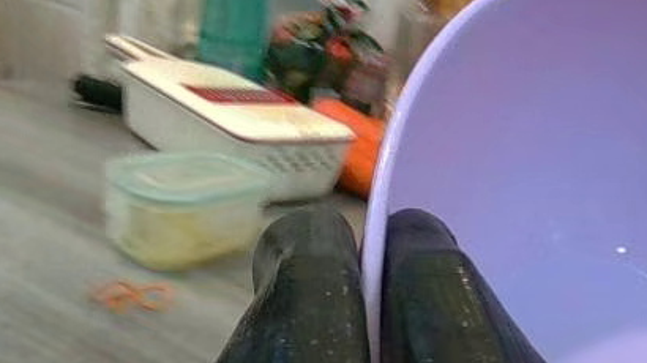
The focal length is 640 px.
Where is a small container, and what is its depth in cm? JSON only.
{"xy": [179, 210], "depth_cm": 31.5}
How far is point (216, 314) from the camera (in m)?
0.30
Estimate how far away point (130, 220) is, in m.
0.32
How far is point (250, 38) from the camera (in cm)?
65.6
